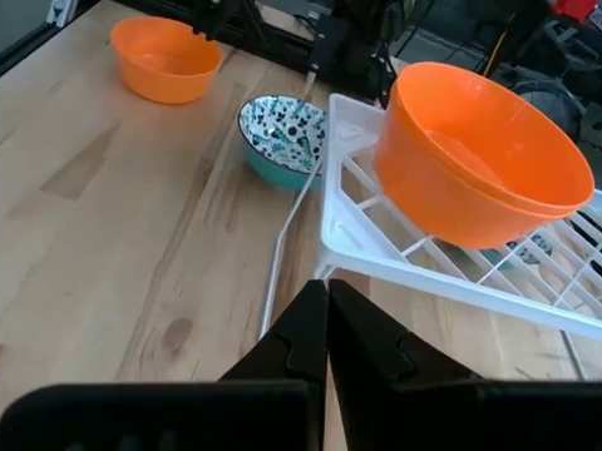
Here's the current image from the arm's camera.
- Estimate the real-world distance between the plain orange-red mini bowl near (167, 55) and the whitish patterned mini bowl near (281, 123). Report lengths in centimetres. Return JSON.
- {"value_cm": 18.2}
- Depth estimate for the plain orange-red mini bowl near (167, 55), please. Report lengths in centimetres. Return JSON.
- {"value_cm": 50.5}
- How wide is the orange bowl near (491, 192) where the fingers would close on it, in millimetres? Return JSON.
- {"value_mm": 100}
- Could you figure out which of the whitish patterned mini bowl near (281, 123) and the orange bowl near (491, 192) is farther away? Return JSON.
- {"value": "whitish patterned mini bowl"}
